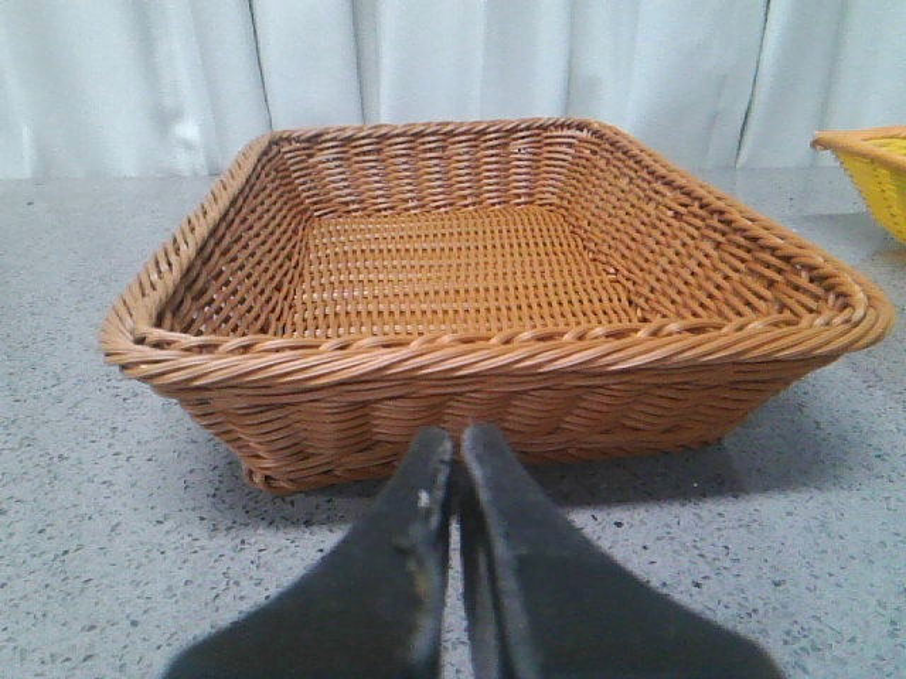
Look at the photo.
Determine the left-right offset of the brown wicker basket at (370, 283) from the fingertips.
=> 4.1 cm left
how far do I still have to push forward to be even with the brown wicker basket
=> around 25.8 cm
